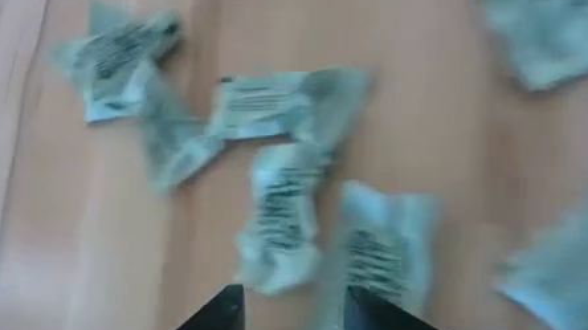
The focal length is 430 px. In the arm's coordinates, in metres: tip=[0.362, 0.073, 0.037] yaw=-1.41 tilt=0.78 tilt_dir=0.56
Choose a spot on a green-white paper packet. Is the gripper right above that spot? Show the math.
Green-white paper packet: at (378, 260)
Going straight down, the gripper lands at: (320, 318)
Error right in the picture: about 0.019 m
Error up in the picture: about 0.015 m
Picture right, in the arm's axes = (cos(yaw), sin(yaw)) = (cos(-1.41), sin(-1.41)) = (0.160, -0.987)
Picture up, in the arm's axes = (-sin(yaw), cos(yaw)) = (0.987, 0.160)
Move = error right * picture right + error up * picture up = 0.019 * (0.160, -0.987) + 0.015 * (0.987, 0.160) = (0.018, -0.016) m
New position = tip + move = (0.362, 0.073) + (0.018, -0.016) = (0.380, 0.057) m
Length of the move = sqrt(0.018^2 + (-0.016)^2) = 0.024 m
Lined up (within 0.02 m)? 0.024 >= 0.02, so no
